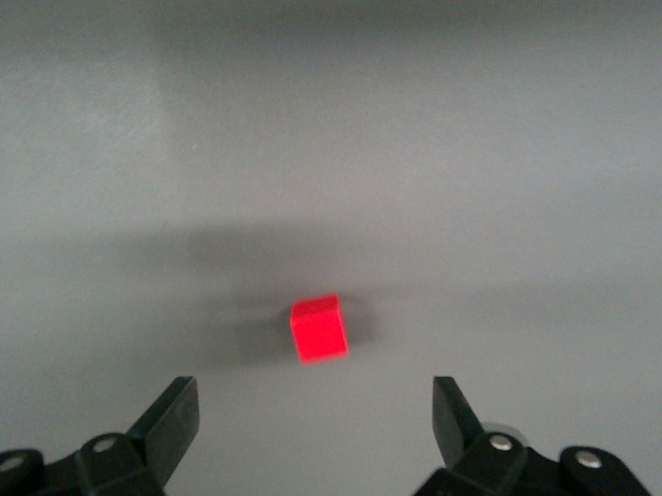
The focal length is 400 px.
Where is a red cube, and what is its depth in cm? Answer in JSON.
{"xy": [319, 330], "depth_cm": 27.3}
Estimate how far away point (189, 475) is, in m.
0.337
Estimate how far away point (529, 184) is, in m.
0.290
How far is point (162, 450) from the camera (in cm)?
12.2
